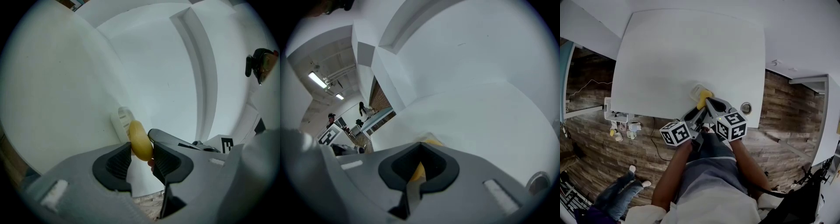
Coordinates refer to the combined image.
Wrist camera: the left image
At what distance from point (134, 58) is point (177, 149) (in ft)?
1.910

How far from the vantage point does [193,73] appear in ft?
1.544

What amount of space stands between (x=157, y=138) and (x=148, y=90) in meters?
0.503

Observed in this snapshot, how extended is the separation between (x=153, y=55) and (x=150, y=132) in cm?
56.3

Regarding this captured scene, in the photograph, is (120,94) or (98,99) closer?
(98,99)

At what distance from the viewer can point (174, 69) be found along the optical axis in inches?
18.41

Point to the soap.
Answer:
[140,141]

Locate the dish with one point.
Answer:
[122,121]

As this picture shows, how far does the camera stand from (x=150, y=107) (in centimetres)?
63.6

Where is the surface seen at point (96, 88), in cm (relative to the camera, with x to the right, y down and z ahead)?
(-9.3, -4.7, 12.1)

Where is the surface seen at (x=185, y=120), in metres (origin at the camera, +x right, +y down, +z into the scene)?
(0.578, 0.127, 0.739)

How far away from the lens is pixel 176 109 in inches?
25.65

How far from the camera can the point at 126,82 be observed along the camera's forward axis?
348 millimetres

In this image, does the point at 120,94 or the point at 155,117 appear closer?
the point at 120,94

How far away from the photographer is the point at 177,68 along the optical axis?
0.462 metres

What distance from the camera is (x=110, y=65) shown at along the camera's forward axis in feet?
0.753

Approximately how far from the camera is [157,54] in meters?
0.410

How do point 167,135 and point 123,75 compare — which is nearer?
point 167,135

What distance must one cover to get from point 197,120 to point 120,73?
1.041 meters
